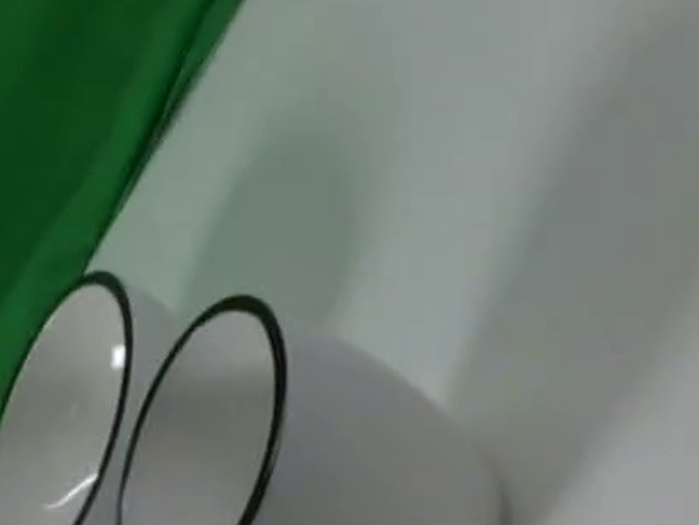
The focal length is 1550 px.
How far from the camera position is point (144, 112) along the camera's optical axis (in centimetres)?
66.9

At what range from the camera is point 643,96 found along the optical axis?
0.405m

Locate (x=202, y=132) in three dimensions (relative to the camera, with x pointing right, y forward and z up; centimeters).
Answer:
(-6.1, 64.0, 5.4)

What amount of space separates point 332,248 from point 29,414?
0.133 meters

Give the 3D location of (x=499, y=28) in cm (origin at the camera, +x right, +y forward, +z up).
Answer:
(4.4, 47.4, 6.9)

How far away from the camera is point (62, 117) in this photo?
66.3 centimetres

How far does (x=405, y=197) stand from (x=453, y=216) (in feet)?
0.099

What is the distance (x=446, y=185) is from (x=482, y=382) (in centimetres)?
7.4

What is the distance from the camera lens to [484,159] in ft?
1.496

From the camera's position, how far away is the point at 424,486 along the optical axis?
0.365 m

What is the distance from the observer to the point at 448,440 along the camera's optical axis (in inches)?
14.79

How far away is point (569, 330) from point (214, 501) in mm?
99

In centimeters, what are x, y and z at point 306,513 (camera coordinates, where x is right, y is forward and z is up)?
(-0.9, 34.4, -5.6)

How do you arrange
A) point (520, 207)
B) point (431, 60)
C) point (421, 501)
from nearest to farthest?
point (421, 501) → point (520, 207) → point (431, 60)

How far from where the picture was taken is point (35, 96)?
65.6 cm

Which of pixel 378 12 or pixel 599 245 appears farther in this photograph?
pixel 378 12

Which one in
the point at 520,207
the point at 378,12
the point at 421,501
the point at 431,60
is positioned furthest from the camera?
the point at 378,12

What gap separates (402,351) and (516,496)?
0.077m

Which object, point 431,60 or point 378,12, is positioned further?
point 378,12

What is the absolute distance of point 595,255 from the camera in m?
0.398

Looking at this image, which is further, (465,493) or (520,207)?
(520,207)

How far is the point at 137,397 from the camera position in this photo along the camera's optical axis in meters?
0.480

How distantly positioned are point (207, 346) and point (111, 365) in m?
0.154
